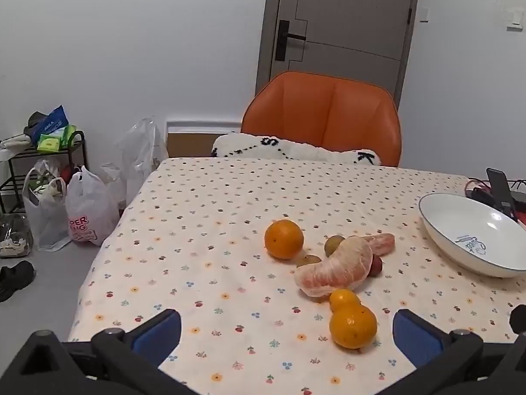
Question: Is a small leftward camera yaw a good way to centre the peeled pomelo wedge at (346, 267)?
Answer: no

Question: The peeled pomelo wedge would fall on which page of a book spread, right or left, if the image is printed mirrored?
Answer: left

